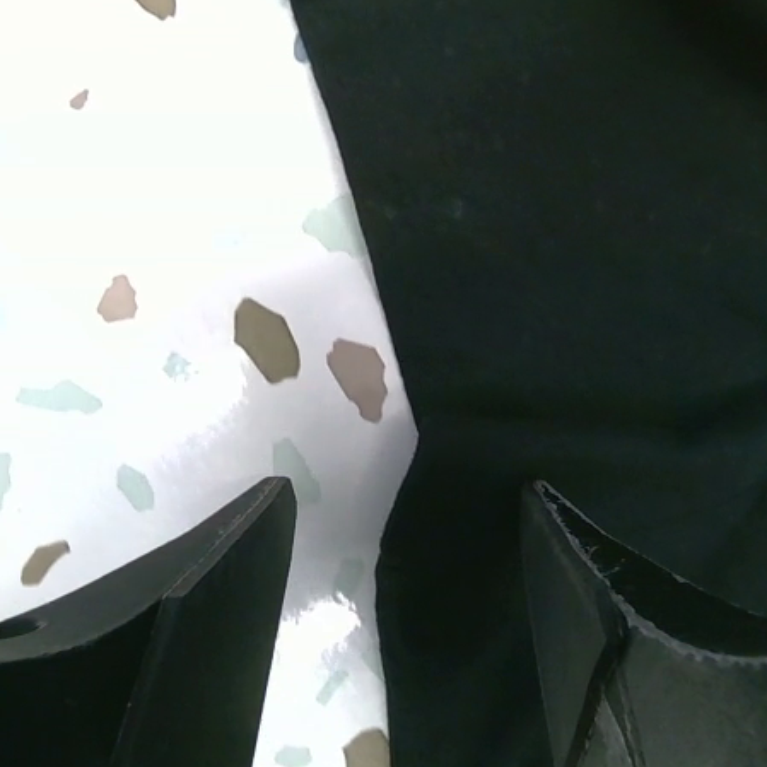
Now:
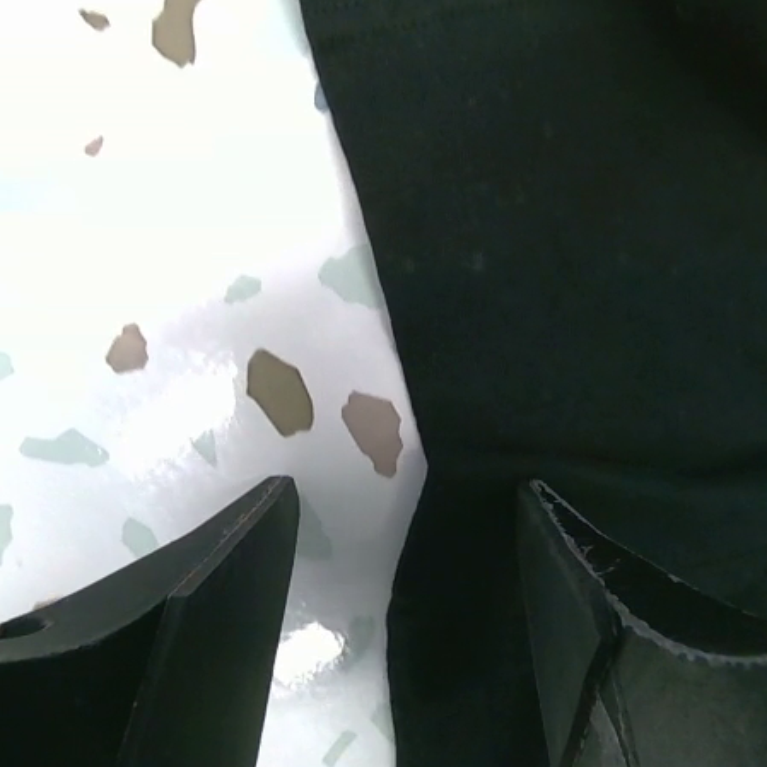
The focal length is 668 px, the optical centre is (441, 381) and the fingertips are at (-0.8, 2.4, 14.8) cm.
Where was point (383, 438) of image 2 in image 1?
[368, 383]
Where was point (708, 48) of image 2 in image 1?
out of view
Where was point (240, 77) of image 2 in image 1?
[220, 29]
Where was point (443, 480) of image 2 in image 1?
[433, 447]
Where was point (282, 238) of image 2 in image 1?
[266, 189]
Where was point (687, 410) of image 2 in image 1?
[667, 357]
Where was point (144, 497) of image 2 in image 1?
[137, 444]
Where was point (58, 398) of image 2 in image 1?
[52, 349]
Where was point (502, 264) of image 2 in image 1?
[482, 211]
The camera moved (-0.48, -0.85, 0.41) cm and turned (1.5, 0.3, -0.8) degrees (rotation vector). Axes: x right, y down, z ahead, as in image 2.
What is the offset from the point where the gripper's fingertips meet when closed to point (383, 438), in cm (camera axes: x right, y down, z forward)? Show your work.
Match in image 1: (368, 383)
Lens distortion: small
Corrected for the turn = (368, 383) rotated by (-1.5, -0.3, 0.8) degrees = (364, 399)
Disparity in y = 399 - 438 = -39 px
Pixels from centre = 399 - 381 = 18 px
Depth = (focal length * move down - pixels from centre * move ahead) / disparity = (668 * (-0.85) - 18 * 0.41) / (-39) = (-567.8 - 7.38) / (-39) = -575.18 / (-39) = 14.7 cm
Right of the camera = (x - centre x) * depth / focal length = (383 - 441) * 14.7 / 668 = -1.3 cm
Down from the camera = (y - centre y) * depth / focal length = (438 - 381) * 14.7 / 668 = 1.3 cm
Offset = (right, down, depth) - fingertips = (-1.3, 1.3, 14.7) - (-0.8, 2.4, 14.8) = (-0.5, -1.1, -0.1) cm
Would closing now pinch that exact spot? maybe
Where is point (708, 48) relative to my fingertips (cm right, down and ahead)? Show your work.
Match in image 1: out of view, so can't triangulate
Depth: about 13.8 cm
Right of the camera = (x - centre x) * depth / focal length = (708 - 441) * 13.8 / 668 = 5.5 cm
Down from the camera = (y - centre y) * depth / focal length = (48 - 381) * 13.8 / 668 = -6.9 cm
Offset = (right, down, depth) - fingertips = (5.5, -6.9, 13.8) - (-0.8, 2.4, 14.8) = (6.3, -9.3, -1.0) cm
Would closing now pinch that exact spot? no
